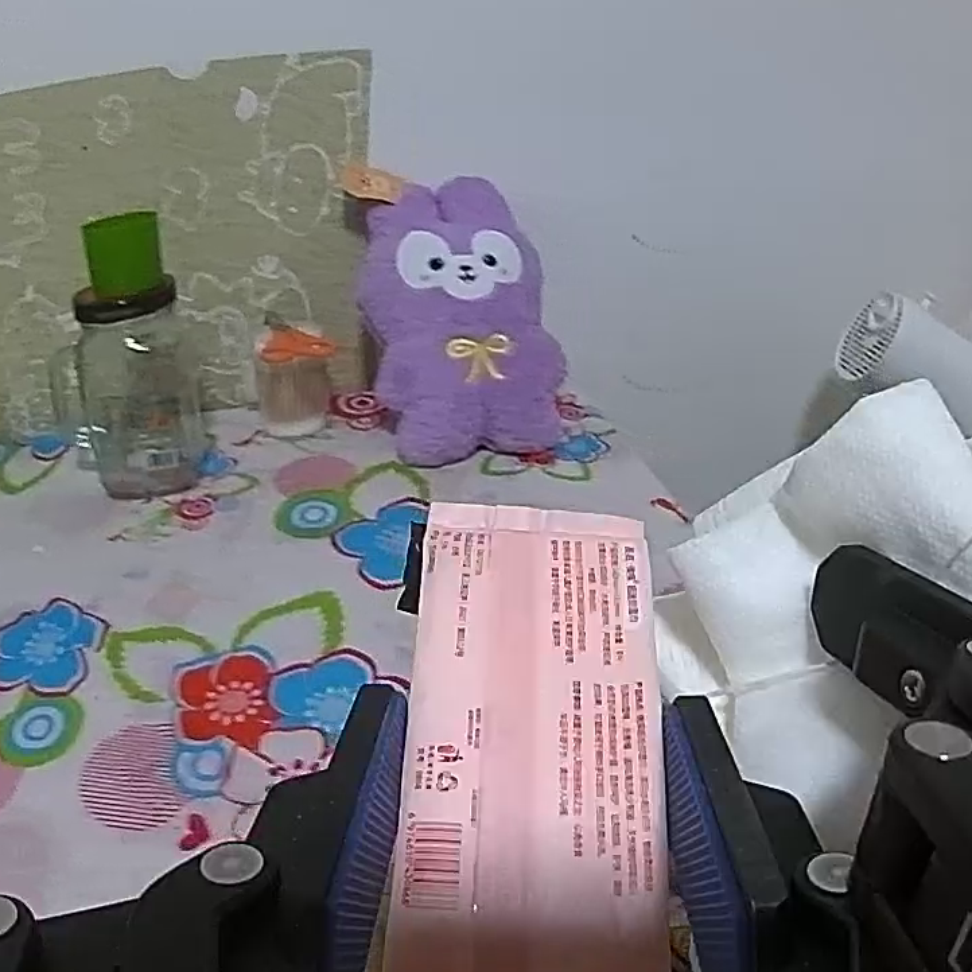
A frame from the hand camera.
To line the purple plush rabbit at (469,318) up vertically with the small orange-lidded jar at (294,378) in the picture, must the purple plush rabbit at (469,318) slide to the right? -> No.
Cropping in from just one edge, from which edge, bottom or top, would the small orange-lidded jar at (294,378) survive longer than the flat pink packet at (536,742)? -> Bottom.
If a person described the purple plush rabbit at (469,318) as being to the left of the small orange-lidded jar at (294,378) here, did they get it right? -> No.
